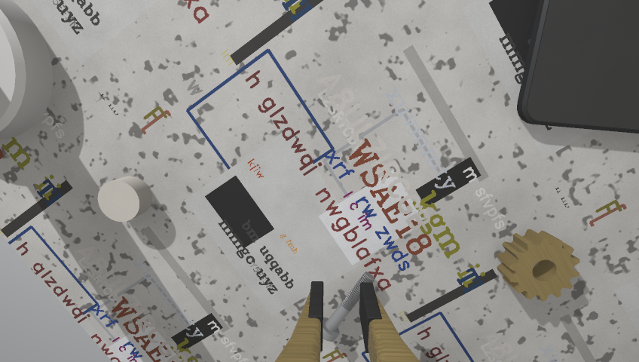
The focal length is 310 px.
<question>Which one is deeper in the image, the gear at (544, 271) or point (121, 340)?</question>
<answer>Point (121, 340).</answer>
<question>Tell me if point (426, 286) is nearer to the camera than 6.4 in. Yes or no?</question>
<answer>No.</answer>
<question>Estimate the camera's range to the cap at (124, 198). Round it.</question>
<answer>7 in.</answer>
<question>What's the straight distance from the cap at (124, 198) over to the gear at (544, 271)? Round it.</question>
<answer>10 in.</answer>
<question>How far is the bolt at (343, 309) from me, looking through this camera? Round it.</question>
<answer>8 in.</answer>
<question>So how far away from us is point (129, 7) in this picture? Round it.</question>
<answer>7 in.</answer>
